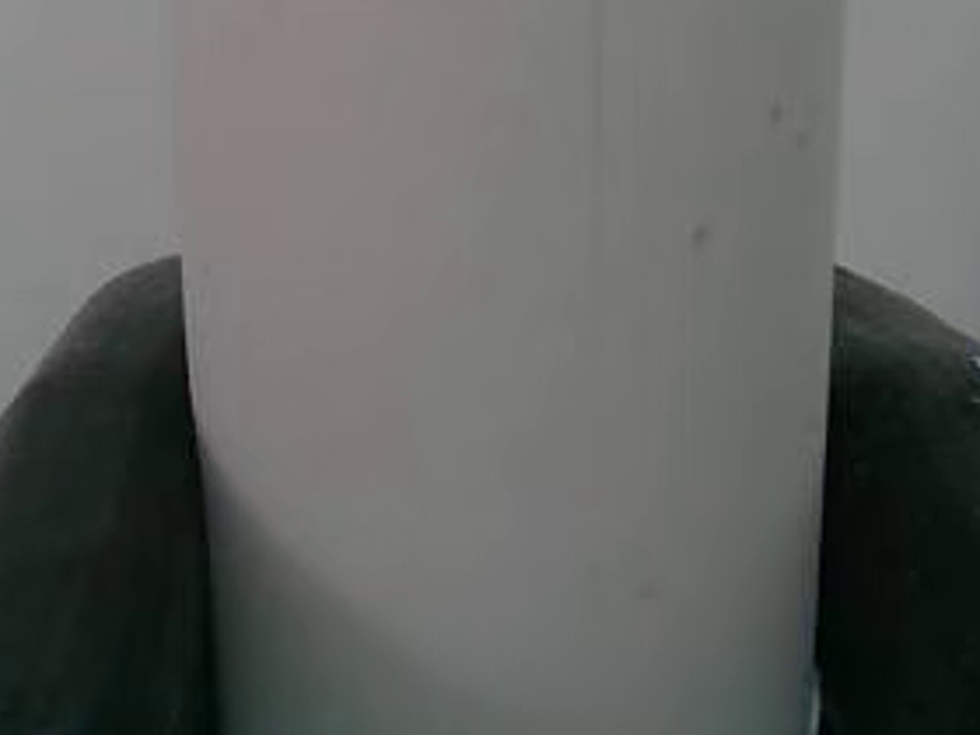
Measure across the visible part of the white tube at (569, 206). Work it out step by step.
Real span ~ 3.1 cm
Endpoints: (183, 206), (831, 206)
Span in pixels = 831 - 183 = 648 px
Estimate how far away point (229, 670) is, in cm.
7.3
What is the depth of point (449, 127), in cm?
6.1
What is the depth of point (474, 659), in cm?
6.6
